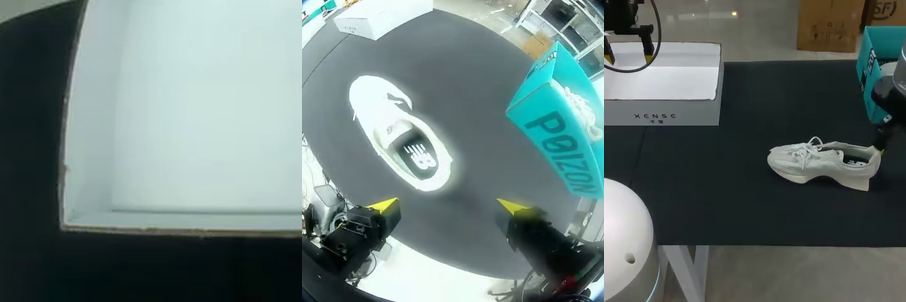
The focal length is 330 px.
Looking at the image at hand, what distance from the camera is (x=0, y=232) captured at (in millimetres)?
446

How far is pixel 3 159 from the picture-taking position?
45.6 centimetres

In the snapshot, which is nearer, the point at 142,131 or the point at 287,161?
the point at 287,161

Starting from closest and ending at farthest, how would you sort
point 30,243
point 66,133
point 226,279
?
1. point 66,133
2. point 226,279
3. point 30,243

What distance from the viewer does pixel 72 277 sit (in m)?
0.395

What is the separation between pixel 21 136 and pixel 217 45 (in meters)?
0.290

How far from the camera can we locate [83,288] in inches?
15.27

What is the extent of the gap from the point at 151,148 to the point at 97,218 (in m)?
0.103

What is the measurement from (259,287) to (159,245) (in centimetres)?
12.0

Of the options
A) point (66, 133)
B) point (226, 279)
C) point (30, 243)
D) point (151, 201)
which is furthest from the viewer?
point (30, 243)

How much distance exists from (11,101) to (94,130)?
20.1 centimetres

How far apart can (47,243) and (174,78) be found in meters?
0.262

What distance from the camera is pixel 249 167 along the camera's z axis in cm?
33.3

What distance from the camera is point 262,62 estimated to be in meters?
0.344

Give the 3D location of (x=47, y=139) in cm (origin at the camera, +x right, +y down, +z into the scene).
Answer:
(-14.1, -1.8, 43.0)

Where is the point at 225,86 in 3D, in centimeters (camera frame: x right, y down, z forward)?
(7.9, -7.2, 35.4)

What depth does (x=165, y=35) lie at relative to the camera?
1.272 feet

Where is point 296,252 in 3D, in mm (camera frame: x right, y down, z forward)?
(149, 107, 307)

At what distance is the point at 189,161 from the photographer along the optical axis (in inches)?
14.01

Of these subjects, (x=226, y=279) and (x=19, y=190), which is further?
(x=19, y=190)

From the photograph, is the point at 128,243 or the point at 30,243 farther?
the point at 30,243

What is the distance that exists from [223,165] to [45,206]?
0.238 meters

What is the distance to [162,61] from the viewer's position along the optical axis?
0.383 metres
